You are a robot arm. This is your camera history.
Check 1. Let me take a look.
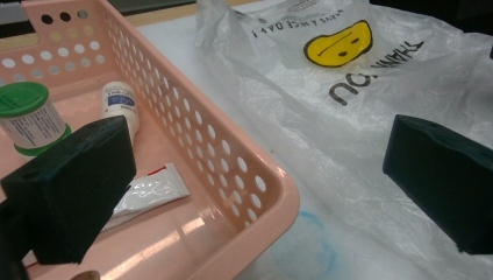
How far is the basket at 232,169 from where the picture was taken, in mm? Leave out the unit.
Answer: 147
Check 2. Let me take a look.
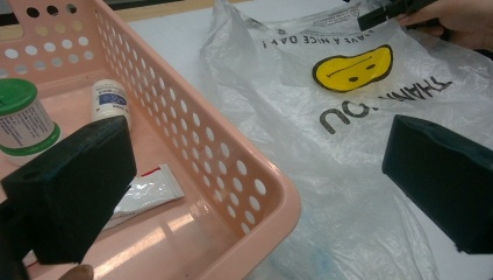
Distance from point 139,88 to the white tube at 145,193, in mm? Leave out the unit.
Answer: 96
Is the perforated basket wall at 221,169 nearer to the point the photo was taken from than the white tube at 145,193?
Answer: yes
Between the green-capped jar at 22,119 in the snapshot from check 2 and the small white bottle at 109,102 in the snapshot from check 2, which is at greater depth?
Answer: small white bottle
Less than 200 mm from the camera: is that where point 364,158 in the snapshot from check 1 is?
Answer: no
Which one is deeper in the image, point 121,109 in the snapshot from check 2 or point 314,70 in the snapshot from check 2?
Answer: point 314,70 in the snapshot from check 2
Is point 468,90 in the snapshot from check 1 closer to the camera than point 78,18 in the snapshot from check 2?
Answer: no
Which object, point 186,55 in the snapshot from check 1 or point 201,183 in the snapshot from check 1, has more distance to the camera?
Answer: point 186,55 in the snapshot from check 1
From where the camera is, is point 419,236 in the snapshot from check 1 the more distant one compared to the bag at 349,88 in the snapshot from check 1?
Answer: no
